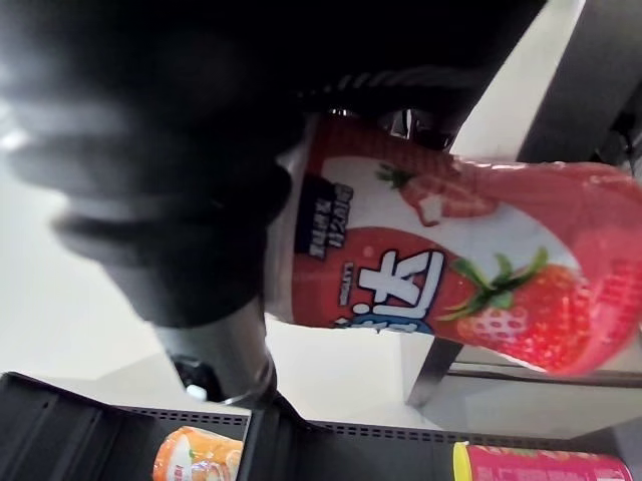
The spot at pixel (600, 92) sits 13.9 cm from the camera.
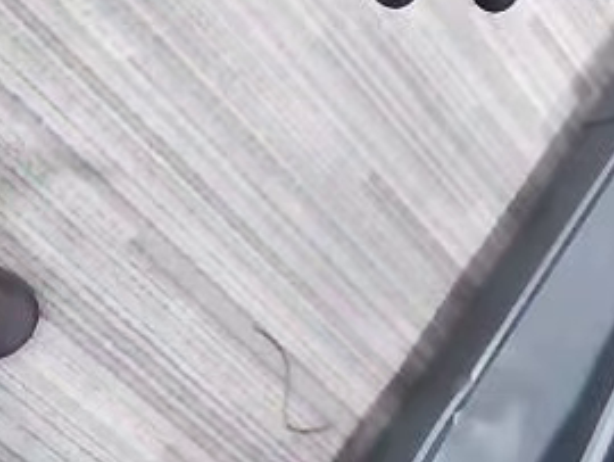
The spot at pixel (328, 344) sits 65.6 cm from the camera.
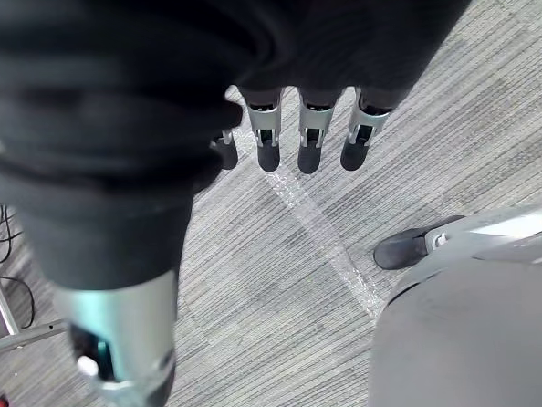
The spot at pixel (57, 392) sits 85.3 cm from the camera.
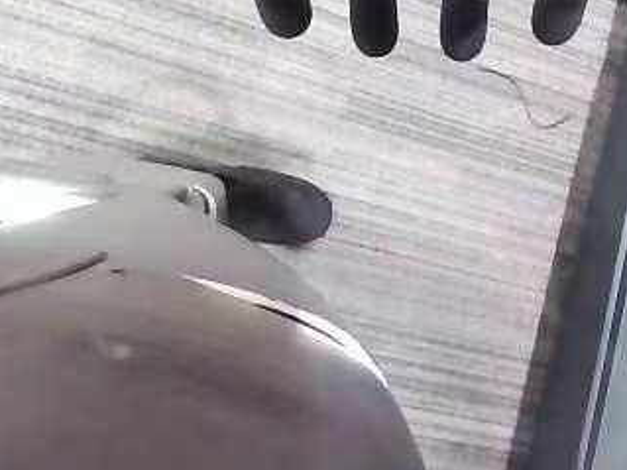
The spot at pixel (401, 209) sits 59.5 cm from the camera.
